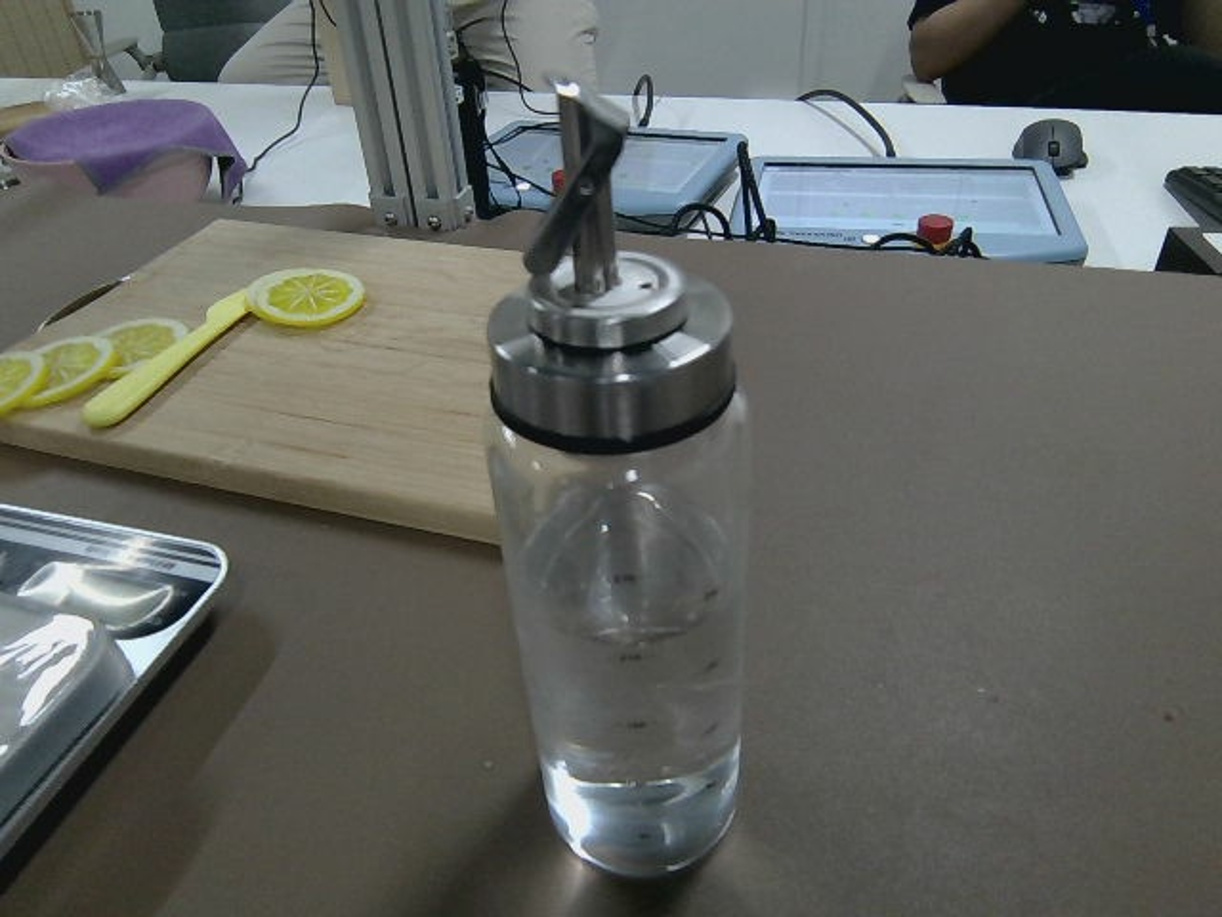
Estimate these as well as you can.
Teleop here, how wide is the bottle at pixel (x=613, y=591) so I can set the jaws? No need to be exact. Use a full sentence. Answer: For the bottle at pixel (x=613, y=591), the width is 0.06 metres.
